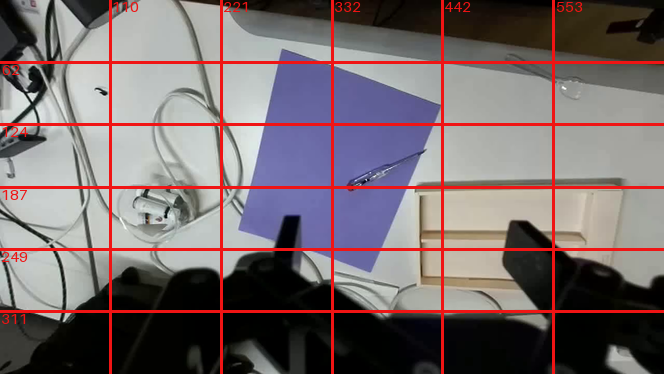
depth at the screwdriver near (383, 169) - 62.4 centimeters.
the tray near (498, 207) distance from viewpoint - 60.6 centimeters.
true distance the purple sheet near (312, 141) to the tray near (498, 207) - 31.8 centimeters.
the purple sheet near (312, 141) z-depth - 63.3 centimeters.
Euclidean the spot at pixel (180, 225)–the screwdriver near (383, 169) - 40.2 centimeters.
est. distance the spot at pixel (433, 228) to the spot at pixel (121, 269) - 67.3 centimeters.
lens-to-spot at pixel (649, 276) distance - 60.3 centimeters.
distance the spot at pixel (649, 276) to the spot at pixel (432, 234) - 34.0 centimeters.
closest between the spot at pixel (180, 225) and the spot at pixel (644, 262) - The spot at pixel (644, 262).
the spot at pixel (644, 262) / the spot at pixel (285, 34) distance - 66.1 centimeters.
